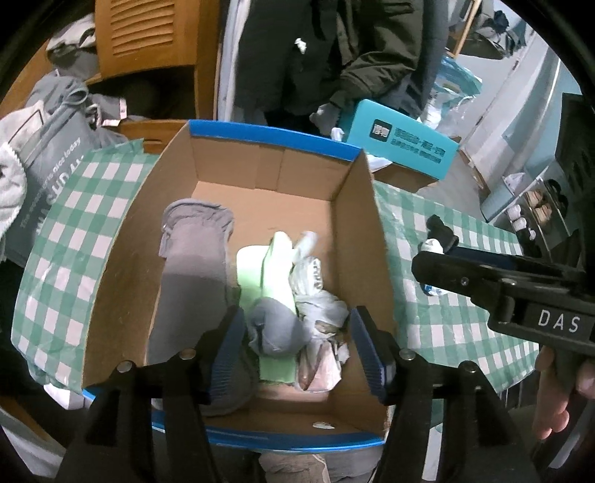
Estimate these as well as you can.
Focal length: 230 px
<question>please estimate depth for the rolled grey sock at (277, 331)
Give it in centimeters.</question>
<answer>18.9</answer>
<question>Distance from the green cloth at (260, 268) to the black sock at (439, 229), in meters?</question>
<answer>0.312</answer>
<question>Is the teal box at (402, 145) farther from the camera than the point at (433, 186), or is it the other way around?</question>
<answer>point at (433, 186)</answer>
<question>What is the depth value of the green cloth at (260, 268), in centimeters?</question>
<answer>27.2</answer>
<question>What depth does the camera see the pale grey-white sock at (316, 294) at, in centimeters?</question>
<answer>23.4</answer>
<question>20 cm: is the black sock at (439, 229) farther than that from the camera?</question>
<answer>yes</answer>
